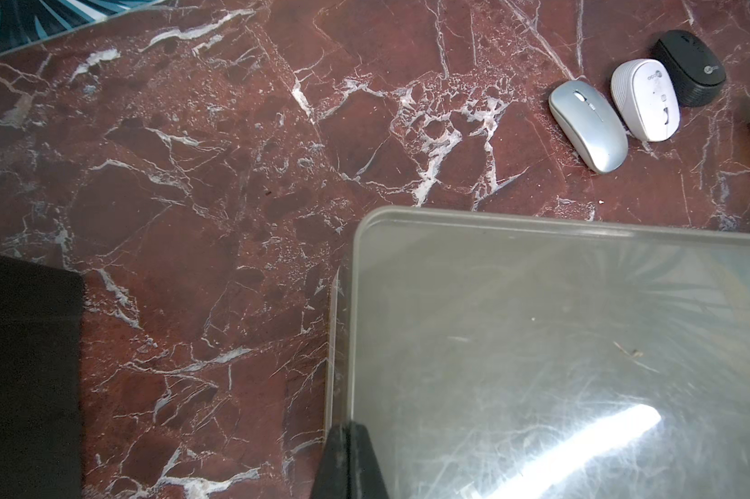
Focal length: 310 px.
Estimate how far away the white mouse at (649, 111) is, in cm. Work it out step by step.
True span ≈ 9.6 cm
Endpoints: (631, 60), (660, 141)
Span in pixels = √((660 − 631)² + (141 − 60)²) = 86 px
Depth = focal length × true span / span in pixels = 310 × 9.6 / 86 = 34.6 cm
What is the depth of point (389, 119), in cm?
34.9
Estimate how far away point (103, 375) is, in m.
0.284
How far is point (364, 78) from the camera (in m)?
0.353
